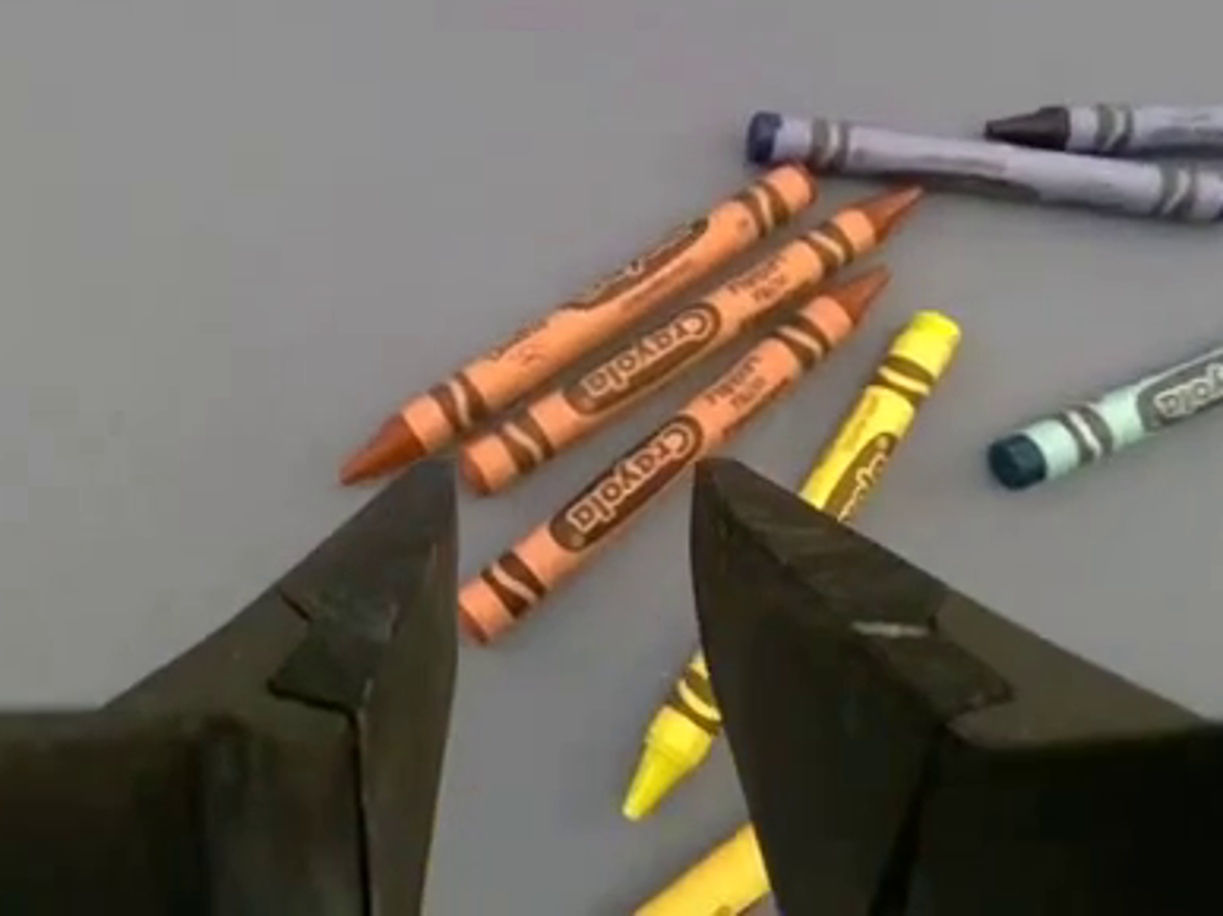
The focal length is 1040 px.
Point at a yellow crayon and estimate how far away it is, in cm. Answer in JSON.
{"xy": [851, 469], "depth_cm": 16.1}
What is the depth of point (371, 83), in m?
0.182
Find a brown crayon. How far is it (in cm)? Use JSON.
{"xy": [605, 390], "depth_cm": 16.3}
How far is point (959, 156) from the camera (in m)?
0.177
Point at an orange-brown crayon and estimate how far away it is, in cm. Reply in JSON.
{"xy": [725, 232], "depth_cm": 17.0}
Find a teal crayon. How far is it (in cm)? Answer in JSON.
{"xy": [1069, 440], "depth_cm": 16.3}
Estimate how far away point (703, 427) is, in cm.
16.2
